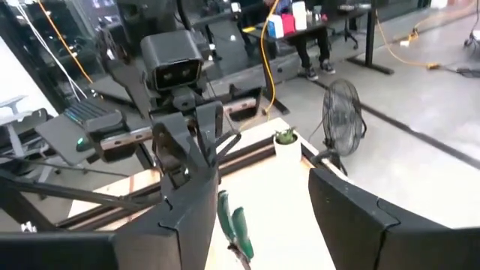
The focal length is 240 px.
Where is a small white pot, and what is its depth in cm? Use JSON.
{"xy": [287, 151], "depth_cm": 68.8}
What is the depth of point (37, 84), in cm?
299.2
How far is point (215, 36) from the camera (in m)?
3.680
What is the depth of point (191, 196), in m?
0.076
